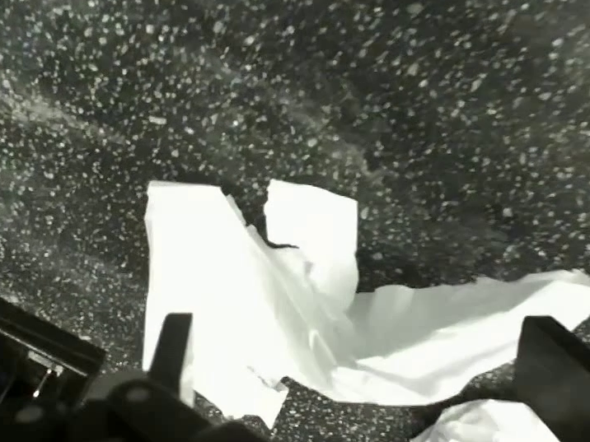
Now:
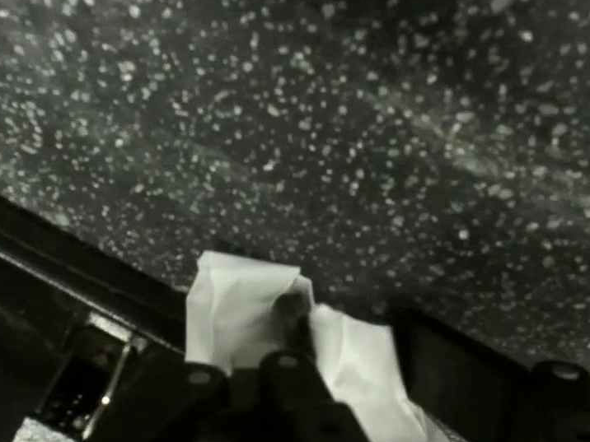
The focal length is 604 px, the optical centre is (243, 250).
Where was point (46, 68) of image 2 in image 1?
[8, 218]
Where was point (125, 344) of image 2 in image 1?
[48, 369]
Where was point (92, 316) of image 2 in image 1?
[30, 353]
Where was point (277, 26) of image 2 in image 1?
[118, 200]
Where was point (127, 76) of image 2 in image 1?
[49, 222]
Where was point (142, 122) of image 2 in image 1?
[58, 244]
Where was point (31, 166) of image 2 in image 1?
out of view
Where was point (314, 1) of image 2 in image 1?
[132, 190]
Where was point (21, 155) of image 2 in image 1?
out of view
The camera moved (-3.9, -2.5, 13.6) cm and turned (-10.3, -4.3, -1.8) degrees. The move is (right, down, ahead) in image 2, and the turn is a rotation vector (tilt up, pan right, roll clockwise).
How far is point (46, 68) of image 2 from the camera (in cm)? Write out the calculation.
Match in image 1: (8, 218)
Lens distortion: small
Without the rotation = (8, 218) rotated by (10.3, 4.3, 1.8) degrees = (56, 102)
Parallax in y = 102 - 68 = 34 px
Pixels from centre = 102 - 250 = -148 px
Depth = (focal length * move down - pixels from centre * move ahead) / parallax = (604 * (-2.5) - (-148) * 13.6) / 34 = (-1510 - (-2012.8)) / 34 = 502.8 / 34 = 14.8 cm
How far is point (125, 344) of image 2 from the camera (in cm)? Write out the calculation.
Match in image 1: (48, 369)
Lens distortion: small
Without the rotation = (48, 369) rotated by (10.3, 4.3, 1.8) degrees = (98, 252)
Parallax in y = 252 - 344 = -92 px
Pixels from centre = 252 - 250 = 2 px
Depth = (focal length * move down - pixels from centre * move ahead) / parallax = (604 * (-2.5) - 2 * 13.6) / (-92) = (-1510 - 27.2) / (-92) = -1537.2 / (-92) = 16.7 cm
